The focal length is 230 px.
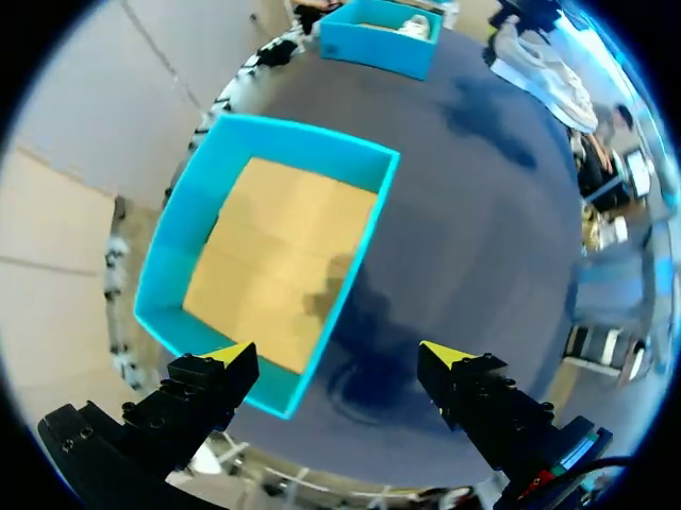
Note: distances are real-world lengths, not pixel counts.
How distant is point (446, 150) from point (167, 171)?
157.9 cm

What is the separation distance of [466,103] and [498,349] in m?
0.628

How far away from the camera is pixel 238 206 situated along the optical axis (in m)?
0.400

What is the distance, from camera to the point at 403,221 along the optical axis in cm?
39.6

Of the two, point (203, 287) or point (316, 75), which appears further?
point (316, 75)

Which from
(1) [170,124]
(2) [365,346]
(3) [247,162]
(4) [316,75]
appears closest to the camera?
(2) [365,346]

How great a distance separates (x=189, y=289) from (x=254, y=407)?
27.1 cm

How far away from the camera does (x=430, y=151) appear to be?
16.30 inches

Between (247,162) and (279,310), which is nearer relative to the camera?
(279,310)

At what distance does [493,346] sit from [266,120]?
58.4cm

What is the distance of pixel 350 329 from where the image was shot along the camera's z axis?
0.374 meters

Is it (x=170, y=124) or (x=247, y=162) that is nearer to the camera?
(x=247, y=162)

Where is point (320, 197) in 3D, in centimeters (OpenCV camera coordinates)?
(-3.2, -11.5, 39.8)

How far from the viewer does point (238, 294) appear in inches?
14.94

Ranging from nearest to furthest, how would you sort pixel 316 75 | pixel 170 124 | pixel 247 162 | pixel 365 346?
1. pixel 365 346
2. pixel 247 162
3. pixel 316 75
4. pixel 170 124

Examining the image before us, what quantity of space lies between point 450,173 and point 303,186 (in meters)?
0.304

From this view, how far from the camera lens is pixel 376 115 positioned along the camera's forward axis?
0.429 m

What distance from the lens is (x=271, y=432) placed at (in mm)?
348

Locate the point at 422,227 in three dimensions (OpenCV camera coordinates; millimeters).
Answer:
(156, -60, 393)

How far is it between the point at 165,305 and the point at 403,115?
642mm

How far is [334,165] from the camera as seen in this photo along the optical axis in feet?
1.149

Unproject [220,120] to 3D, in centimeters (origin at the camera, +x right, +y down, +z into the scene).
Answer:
(-19.6, -23.2, 28.3)

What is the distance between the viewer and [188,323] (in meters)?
0.335
